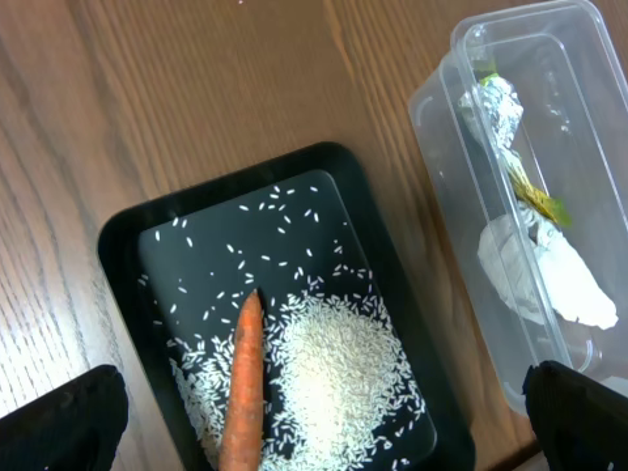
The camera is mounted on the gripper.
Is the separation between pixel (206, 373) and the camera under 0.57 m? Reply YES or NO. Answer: YES
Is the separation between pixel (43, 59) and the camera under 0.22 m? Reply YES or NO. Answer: NO
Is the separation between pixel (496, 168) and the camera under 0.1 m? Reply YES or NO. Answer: NO
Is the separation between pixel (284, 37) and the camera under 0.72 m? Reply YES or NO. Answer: YES
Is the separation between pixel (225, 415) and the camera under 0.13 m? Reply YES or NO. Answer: NO
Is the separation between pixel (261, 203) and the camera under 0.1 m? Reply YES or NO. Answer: NO
